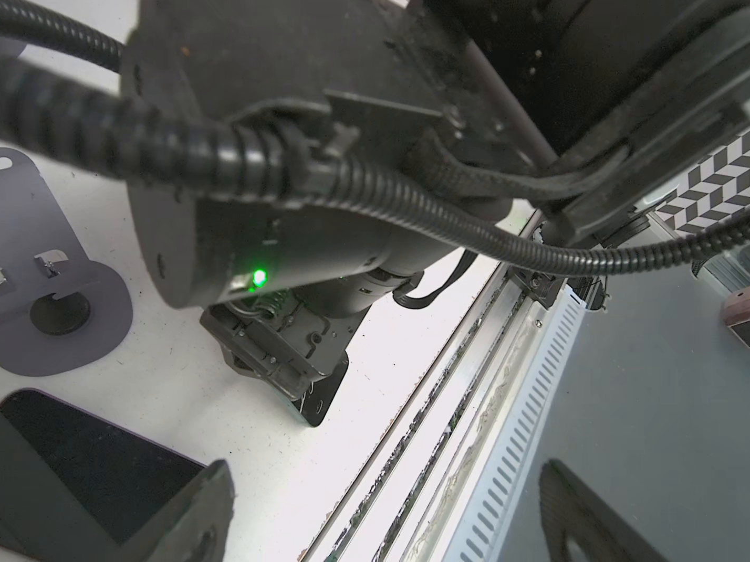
In the displayed image, does the dark phone at pixel (56, 473) lie down or up relative to the grey phone stand at pixel (0, 260)? down
Does the gripper have to shift right to be in line with the dark phone at pixel (56, 473), which stays put? True or false? false
Hey, is the grey phone stand at pixel (0, 260) off to the left of your fingertips? True or false? true
